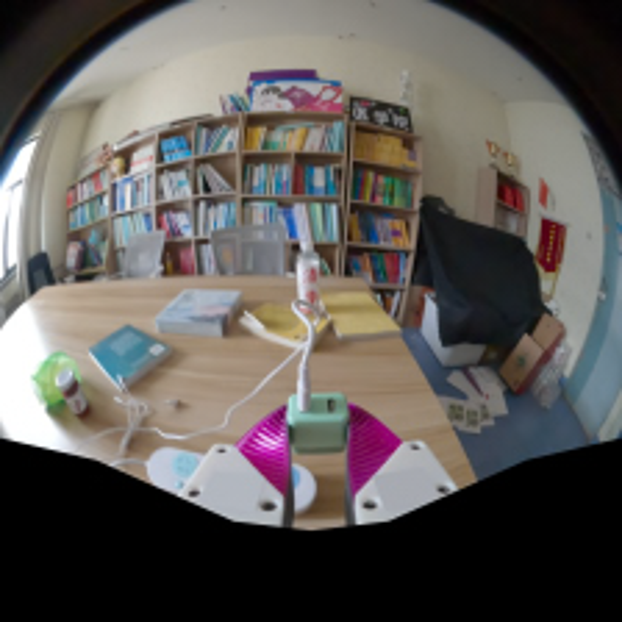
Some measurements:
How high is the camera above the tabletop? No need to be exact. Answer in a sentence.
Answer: The camera is 33 cm above the tabletop.
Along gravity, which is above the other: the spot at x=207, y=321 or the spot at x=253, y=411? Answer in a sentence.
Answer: The one that's higher is the spot at x=207, y=321.
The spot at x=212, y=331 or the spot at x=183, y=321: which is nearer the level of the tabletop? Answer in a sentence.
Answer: Of the spot at x=212, y=331 and the spot at x=183, y=321, the spot at x=212, y=331 is lower.
